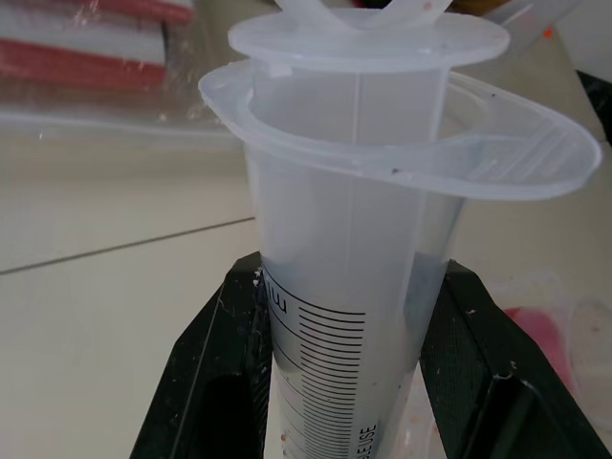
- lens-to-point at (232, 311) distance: 66 millimetres
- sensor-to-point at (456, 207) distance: 62 millimetres
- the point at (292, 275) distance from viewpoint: 65 millimetres
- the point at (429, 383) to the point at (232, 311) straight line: 44 millimetres
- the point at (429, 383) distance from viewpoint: 77 millimetres
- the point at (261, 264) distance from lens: 78 millimetres
